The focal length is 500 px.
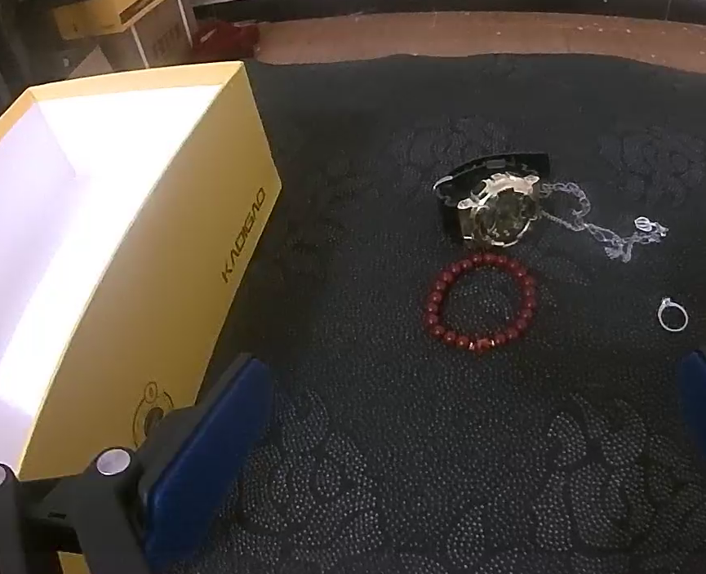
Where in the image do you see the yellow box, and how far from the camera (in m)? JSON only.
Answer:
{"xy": [157, 272], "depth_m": 0.238}

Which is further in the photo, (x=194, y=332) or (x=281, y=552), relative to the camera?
(x=194, y=332)

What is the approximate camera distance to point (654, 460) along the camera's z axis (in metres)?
0.210

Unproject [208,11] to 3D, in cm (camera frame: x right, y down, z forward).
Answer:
(-57.9, -95.6, 158.3)

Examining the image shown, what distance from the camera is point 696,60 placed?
1.109 meters

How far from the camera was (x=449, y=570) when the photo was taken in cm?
20.6

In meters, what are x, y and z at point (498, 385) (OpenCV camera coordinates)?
(0.074, 0.053, 0.254)

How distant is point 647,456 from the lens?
21.2 cm

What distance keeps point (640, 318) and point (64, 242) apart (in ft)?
1.409

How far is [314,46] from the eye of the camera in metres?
1.425

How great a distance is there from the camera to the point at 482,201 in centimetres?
28.0

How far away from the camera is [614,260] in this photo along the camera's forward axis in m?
0.282

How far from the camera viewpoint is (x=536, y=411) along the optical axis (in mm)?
242

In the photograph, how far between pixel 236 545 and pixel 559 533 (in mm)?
159

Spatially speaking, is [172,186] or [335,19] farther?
[335,19]

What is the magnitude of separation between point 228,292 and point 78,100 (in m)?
0.219

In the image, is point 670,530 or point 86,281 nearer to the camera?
point 670,530

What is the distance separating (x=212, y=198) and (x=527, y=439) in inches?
8.47
